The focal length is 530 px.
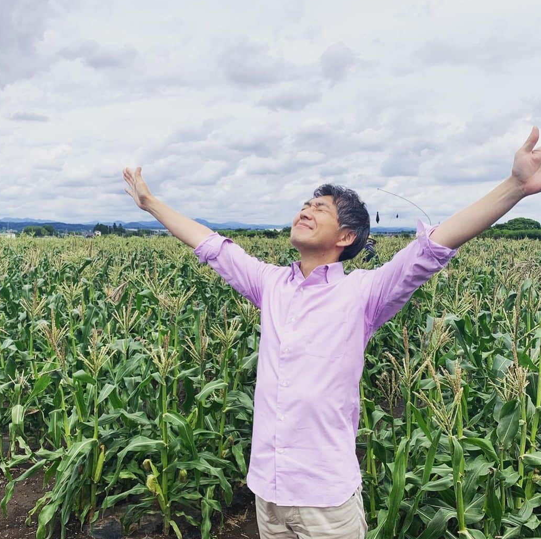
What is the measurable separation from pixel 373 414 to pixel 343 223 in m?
1.51

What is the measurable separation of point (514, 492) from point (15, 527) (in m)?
3.42

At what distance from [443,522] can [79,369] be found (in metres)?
2.86

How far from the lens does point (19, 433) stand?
4690mm

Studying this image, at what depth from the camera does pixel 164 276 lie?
816cm

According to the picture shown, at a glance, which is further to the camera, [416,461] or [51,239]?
[51,239]

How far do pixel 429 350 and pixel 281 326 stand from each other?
1.41 metres

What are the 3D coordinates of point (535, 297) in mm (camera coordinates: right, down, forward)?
(2687, 283, 5338)

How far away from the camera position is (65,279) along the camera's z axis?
8.60 m

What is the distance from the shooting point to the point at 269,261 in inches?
380

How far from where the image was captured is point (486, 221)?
2.07m

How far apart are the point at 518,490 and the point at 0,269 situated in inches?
320

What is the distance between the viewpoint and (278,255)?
1287cm

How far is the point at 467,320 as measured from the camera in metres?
4.49

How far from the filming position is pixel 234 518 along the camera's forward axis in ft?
12.9

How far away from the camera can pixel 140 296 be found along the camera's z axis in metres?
5.29

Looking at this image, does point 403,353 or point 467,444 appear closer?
point 467,444

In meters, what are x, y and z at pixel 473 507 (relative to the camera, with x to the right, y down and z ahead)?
(1.17, 1.37, 3.03)

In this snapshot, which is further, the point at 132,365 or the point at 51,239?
the point at 51,239

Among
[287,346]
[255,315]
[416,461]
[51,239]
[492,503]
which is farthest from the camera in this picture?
[51,239]

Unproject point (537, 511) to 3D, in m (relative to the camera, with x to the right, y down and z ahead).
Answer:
(1.64, 1.49, 3.24)

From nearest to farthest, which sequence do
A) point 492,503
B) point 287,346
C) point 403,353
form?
point 287,346 < point 492,503 < point 403,353

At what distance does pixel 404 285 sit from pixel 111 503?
2.64 m
